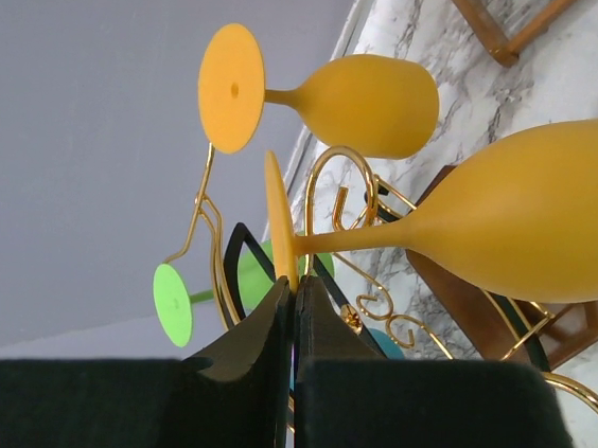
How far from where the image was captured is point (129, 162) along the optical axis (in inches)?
21.77

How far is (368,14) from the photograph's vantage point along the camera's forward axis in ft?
1.754

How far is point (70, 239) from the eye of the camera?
578 mm

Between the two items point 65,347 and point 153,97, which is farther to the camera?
point 65,347

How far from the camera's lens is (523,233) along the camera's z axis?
0.471ft

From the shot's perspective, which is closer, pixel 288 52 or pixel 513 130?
pixel 513 130

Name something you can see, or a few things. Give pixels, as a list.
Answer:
- yellow wine glass (549, 212)

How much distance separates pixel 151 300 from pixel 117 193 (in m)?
0.235

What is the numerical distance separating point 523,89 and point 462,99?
6.4 centimetres

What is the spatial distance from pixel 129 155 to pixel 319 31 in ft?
0.988

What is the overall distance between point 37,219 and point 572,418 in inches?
24.78

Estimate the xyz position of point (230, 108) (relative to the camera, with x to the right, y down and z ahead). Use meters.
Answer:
(-0.042, -0.071, 0.260)

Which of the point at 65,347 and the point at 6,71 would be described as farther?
the point at 65,347

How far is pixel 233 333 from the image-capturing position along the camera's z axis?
92mm

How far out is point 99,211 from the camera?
0.575 m

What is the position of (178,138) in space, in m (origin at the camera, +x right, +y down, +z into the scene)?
(-0.160, -0.115, 0.566)

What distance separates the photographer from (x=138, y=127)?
1.739ft

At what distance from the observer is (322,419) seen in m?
0.030
